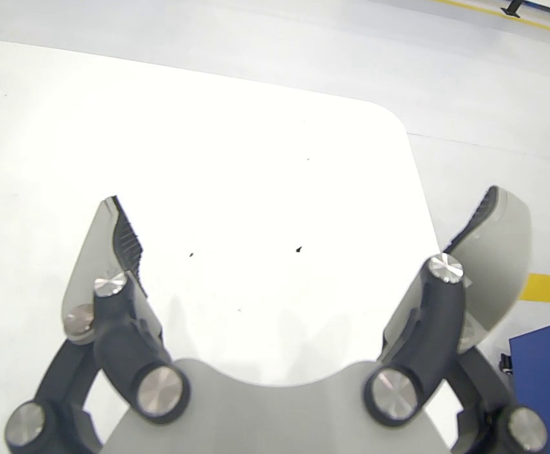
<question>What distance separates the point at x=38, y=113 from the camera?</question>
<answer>32.1 centimetres</answer>
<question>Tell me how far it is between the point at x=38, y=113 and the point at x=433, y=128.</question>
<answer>150.8 centimetres</answer>
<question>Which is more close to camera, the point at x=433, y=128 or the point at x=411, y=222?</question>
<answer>the point at x=411, y=222</answer>
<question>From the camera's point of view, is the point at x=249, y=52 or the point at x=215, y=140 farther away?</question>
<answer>the point at x=249, y=52</answer>
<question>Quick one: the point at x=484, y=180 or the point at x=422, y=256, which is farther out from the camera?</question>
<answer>the point at x=484, y=180</answer>
